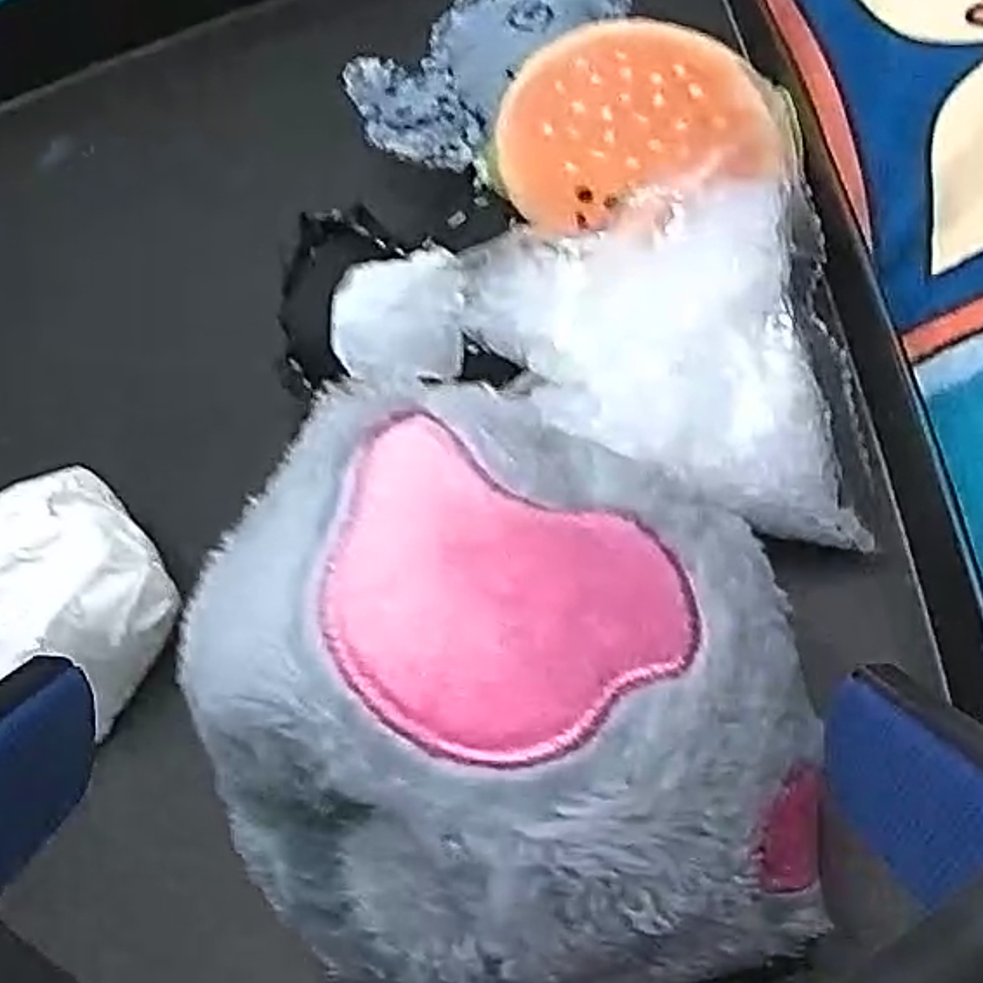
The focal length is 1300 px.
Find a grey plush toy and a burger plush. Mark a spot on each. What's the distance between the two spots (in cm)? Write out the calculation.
Grey plush toy: at (507, 714), depth ≈ 13.4 cm
Burger plush: at (620, 124), depth ≈ 22.4 cm
Offset across the image ≈ 8.2 cm
Depth offset = 22.4 - 13.4 = 9.0 cm
Total distance = √(offset across the image² + depth offset²) = √(8.2² + 9.0²) = 12.2 cm
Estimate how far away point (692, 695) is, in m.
0.142
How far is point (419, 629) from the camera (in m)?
0.139
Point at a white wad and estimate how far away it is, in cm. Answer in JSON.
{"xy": [59, 584], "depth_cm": 21.1}
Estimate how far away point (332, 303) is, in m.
0.238
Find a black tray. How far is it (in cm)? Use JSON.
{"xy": [7, 297], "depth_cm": 30.1}
